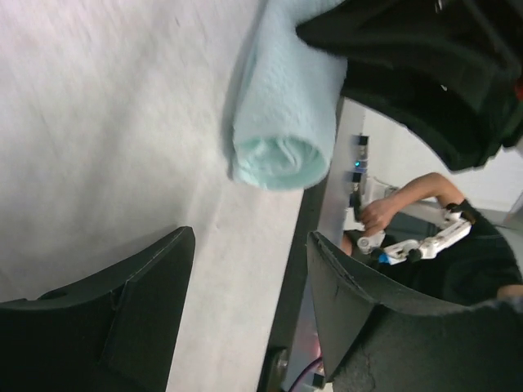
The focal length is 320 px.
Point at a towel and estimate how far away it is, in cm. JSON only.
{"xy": [283, 135], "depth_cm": 16.0}
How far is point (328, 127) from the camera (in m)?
0.177
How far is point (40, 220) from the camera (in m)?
0.089
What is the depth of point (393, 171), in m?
2.715
